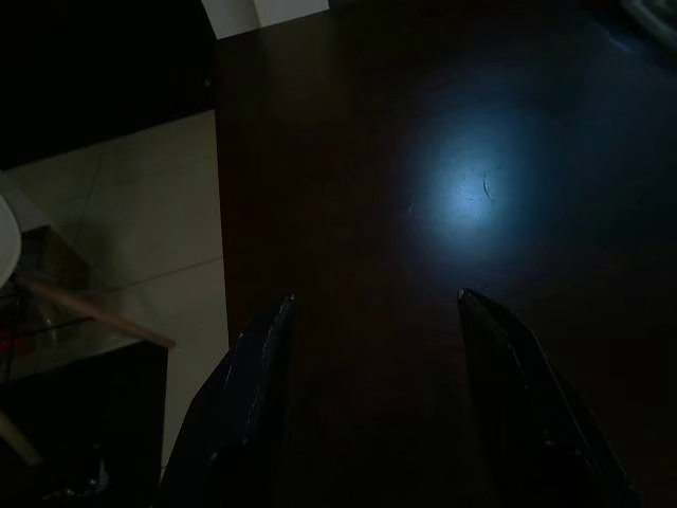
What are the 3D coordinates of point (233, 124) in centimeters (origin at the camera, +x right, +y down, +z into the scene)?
(-7.8, -9.2, 31.0)

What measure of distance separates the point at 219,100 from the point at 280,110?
0.07 m

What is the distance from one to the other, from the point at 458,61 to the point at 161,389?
2.840 ft

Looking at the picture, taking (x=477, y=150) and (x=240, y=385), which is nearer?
(x=240, y=385)

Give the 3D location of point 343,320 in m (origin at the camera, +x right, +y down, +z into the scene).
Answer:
(0.000, 0.028, 0.178)

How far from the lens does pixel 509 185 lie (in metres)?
0.21

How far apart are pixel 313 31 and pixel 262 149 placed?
18.3cm

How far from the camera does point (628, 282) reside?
0.546 feet

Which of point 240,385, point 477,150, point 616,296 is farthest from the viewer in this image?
point 477,150

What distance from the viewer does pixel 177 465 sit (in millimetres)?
63

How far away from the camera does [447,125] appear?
255mm

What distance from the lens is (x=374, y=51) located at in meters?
0.34

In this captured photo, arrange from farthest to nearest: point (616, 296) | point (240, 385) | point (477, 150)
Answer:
point (477, 150) → point (616, 296) → point (240, 385)

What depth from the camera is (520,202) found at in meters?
0.20

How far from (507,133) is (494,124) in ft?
0.04

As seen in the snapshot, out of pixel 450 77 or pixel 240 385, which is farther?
pixel 450 77

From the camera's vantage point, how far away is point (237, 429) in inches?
2.62

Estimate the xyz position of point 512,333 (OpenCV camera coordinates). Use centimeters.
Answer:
(3.4, 1.6, 8.6)

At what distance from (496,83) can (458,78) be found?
26mm

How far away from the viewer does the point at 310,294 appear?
192 mm

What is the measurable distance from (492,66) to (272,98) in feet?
0.52

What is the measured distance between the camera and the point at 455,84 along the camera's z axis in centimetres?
28.3
